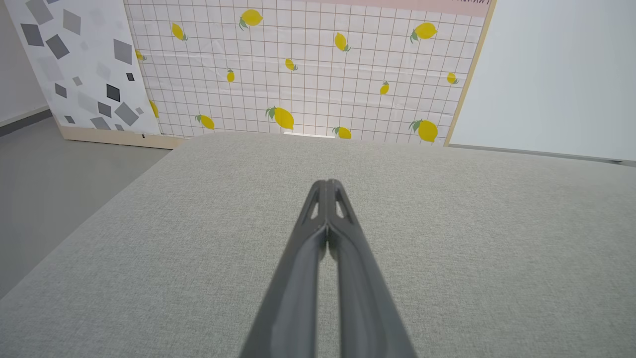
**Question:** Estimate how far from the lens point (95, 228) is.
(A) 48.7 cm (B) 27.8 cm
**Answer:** B

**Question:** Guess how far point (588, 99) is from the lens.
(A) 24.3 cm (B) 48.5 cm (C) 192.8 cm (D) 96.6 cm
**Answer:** D

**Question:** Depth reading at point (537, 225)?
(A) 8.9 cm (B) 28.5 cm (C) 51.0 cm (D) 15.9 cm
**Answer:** B

